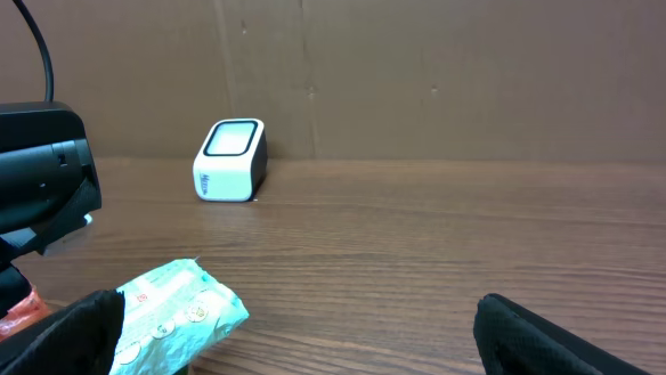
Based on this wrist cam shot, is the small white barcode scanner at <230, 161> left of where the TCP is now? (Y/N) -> Y
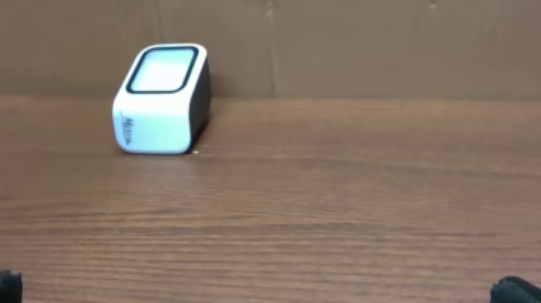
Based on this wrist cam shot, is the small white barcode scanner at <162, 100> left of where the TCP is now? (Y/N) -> Y
